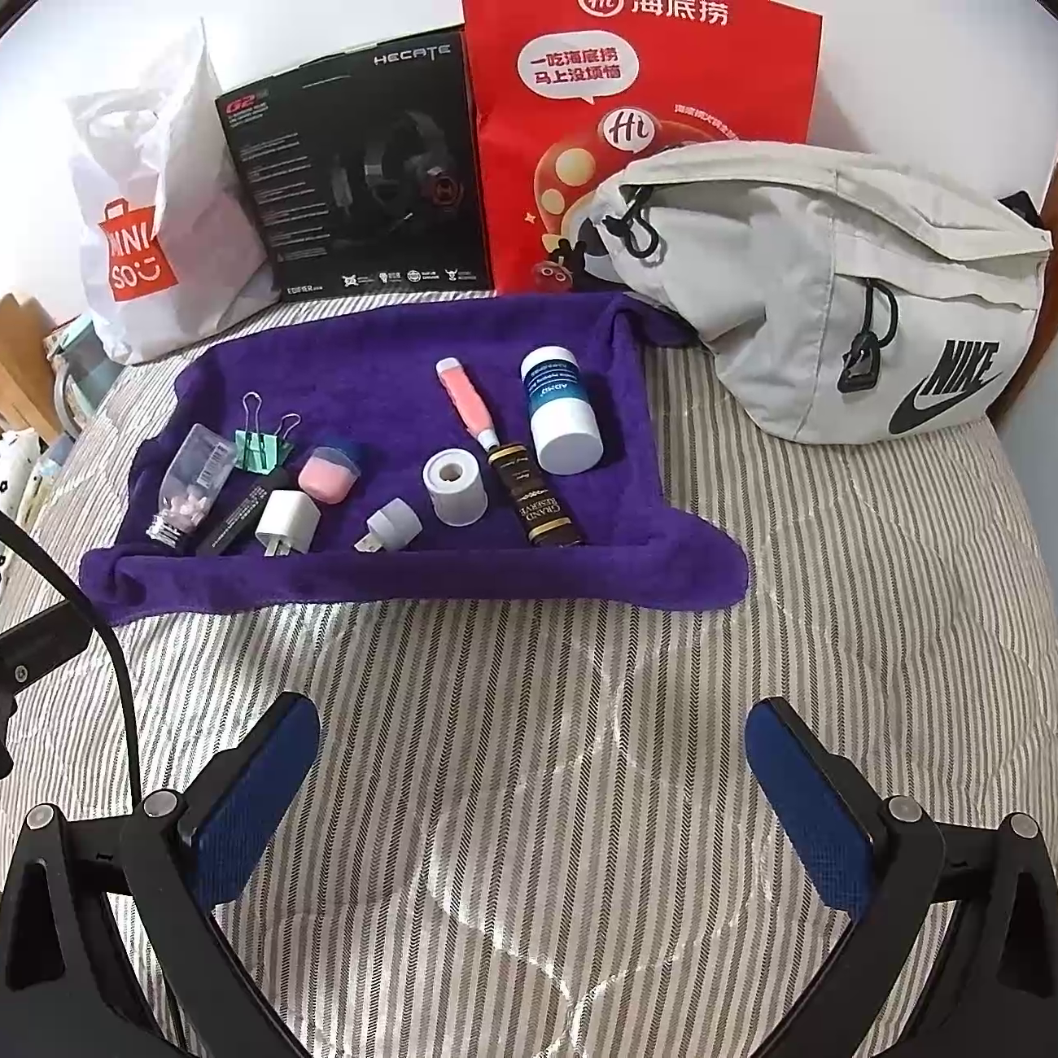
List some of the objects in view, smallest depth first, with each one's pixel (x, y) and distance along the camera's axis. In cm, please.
beige Nike bag: [841, 297], 19.6 cm
white charger: [289, 522], 24.6 cm
white pill bottle: [566, 432], 25.1 cm
white tape roll: [452, 479], 25.8 cm
clear plastic bottle: [203, 465], 26.6 cm
green binder clip: [258, 452], 29.0 cm
purple towel: [369, 378], 33.2 cm

